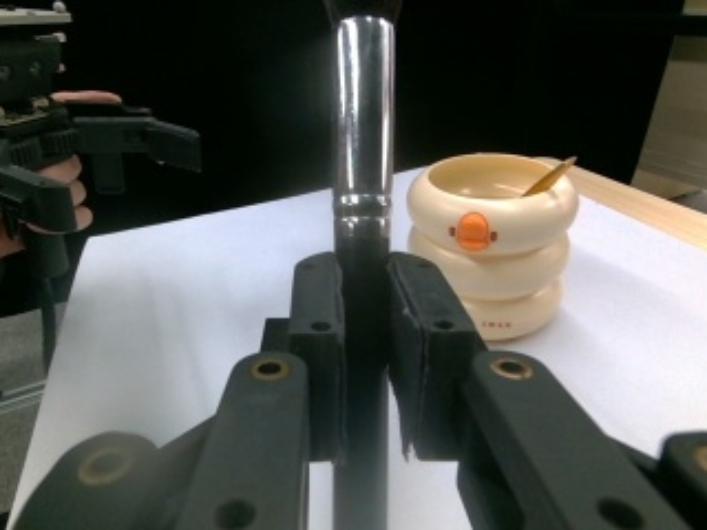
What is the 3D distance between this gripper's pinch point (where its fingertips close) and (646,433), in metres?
0.217

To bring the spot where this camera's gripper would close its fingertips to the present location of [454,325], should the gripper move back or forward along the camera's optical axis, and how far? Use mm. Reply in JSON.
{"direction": "back", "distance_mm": 38}

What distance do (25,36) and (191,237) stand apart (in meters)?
0.262

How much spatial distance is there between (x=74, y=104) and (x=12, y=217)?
100 mm

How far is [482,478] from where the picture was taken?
0.067 metres

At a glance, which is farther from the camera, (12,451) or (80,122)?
(12,451)

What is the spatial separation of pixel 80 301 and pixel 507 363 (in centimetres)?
41.9

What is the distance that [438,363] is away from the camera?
0.074m

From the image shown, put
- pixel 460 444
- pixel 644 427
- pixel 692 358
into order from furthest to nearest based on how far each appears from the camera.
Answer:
pixel 692 358 > pixel 644 427 > pixel 460 444

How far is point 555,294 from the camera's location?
315 mm

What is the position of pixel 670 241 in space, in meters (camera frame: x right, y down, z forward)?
(0.258, -0.019, 0.409)

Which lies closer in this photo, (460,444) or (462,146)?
(460,444)

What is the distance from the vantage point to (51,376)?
0.318 m

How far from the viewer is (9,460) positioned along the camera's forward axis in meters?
1.047

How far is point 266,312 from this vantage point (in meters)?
0.366

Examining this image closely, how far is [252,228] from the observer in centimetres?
50.1

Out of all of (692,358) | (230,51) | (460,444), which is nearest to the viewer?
(460,444)

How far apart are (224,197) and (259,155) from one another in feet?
0.339

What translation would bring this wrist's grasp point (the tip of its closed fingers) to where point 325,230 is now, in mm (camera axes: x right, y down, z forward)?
(-29, -40, 367)

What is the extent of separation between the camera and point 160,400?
293 mm

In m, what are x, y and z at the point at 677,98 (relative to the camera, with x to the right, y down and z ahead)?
(0.927, -0.480, 1.437)

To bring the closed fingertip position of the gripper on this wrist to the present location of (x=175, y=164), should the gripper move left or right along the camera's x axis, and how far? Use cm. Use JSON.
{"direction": "left", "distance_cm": 11.5}

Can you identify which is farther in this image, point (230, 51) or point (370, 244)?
point (230, 51)

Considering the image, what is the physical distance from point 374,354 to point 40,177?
0.622 feet

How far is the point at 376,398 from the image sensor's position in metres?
0.089

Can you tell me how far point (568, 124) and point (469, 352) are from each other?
1.251 meters

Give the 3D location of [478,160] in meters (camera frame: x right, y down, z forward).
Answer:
(0.086, -0.073, 0.340)
